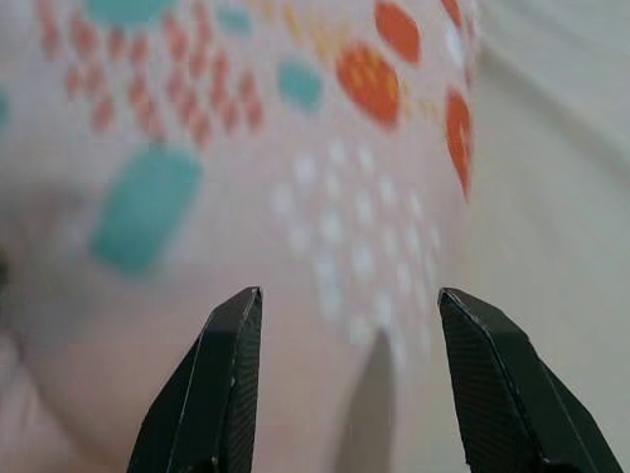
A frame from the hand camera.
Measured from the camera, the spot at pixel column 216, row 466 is 6.9 centimetres away.
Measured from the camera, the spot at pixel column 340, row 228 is 14.3 centimetres away.
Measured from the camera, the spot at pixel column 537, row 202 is 29.6 centimetres away.
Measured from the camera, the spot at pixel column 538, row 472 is 6.9 centimetres away.
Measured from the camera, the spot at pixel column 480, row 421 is 8.8 centimetres away.
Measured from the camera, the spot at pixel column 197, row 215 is 12.7 centimetres away.
